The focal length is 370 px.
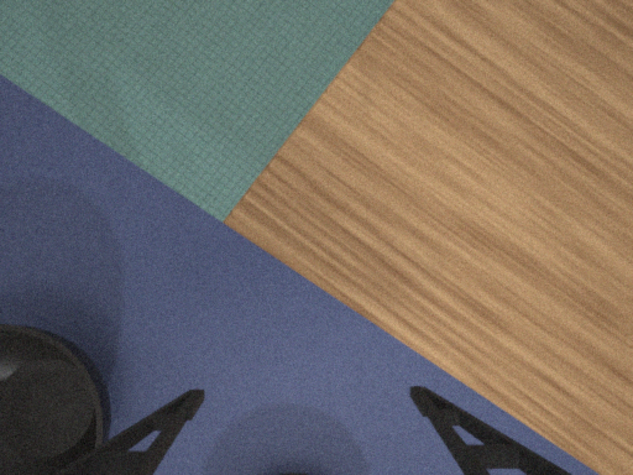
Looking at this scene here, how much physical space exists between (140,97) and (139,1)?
285mm

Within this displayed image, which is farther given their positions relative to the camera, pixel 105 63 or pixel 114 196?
pixel 105 63

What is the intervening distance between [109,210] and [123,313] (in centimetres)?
6.7

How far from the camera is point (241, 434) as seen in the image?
0.233m

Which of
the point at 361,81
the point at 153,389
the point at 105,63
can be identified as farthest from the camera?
the point at 105,63

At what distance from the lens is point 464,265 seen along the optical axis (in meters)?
0.249

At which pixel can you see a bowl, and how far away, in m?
[47, 402], 0.226 m

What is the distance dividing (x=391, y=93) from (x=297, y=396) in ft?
0.696

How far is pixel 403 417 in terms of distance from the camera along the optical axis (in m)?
0.238

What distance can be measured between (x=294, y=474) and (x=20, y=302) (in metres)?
0.203

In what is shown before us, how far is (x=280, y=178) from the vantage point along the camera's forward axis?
25.0 cm

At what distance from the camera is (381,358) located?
0.790 feet

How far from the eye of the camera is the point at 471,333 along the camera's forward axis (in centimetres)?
24.5

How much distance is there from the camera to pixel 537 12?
0.882 feet

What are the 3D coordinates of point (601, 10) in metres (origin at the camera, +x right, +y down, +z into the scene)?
(0.208, -0.165, 0.271)

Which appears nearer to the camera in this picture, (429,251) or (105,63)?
(429,251)

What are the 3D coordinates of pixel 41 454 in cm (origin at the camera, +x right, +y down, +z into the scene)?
(-16.5, 13.0, 22.3)

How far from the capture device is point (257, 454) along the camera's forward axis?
9.13 inches
